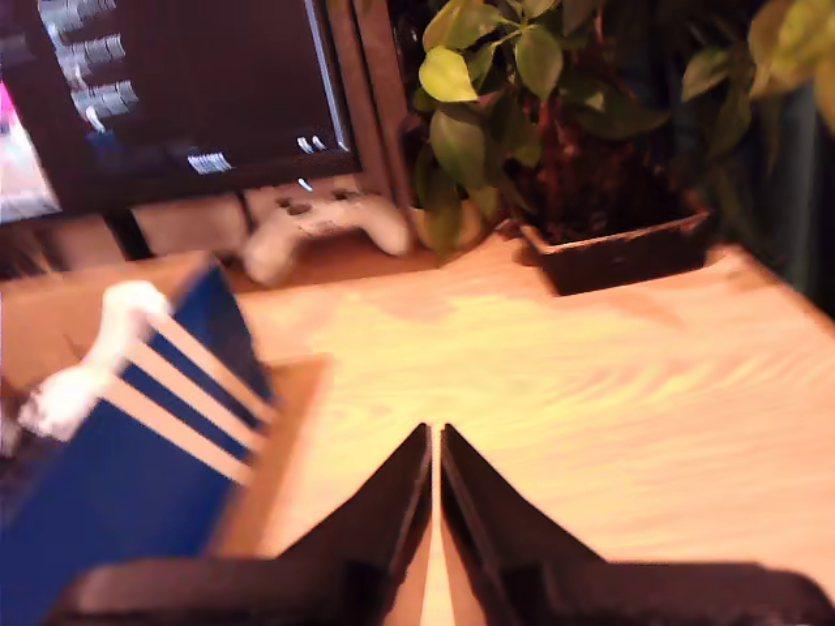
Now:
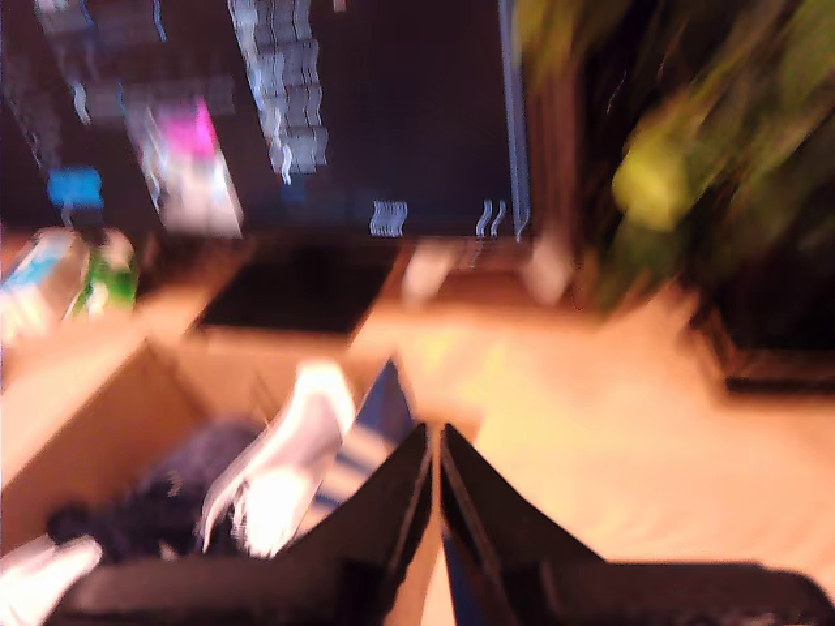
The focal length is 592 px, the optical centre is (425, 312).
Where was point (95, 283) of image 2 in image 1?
out of view
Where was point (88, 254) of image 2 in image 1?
out of view
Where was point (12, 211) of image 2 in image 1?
out of view
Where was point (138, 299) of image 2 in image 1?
out of view
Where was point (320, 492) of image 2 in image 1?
[133, 363]
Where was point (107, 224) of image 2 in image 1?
out of view
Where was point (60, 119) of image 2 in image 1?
out of view
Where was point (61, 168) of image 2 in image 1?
out of view
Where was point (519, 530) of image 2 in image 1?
on the gripper
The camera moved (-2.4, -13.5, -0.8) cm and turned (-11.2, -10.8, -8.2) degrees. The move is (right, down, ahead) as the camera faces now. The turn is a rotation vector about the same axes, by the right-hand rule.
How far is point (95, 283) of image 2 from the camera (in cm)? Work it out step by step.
Same point in image 1: out of view, so can't triangulate
Depth ≈ 68.3 cm
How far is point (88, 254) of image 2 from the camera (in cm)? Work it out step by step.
Same point in image 1: out of view, so can't triangulate
Depth ≈ 69.6 cm
